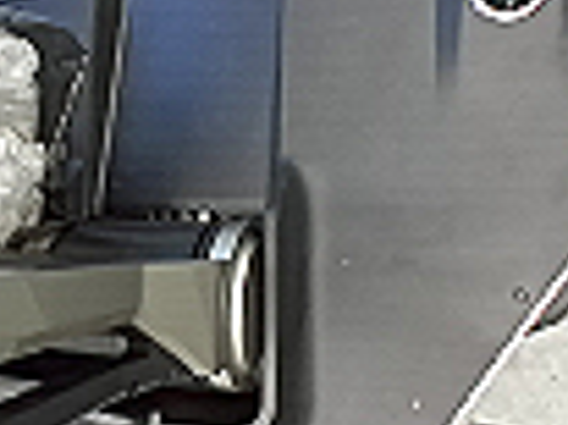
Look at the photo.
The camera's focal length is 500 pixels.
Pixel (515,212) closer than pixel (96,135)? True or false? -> True.
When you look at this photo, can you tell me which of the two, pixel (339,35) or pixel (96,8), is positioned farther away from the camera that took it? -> Pixel (96,8).
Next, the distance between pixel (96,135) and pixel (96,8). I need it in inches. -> 5.2 in.
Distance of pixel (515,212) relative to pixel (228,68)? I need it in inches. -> 10.9 in.
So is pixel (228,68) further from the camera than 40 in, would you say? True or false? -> False.
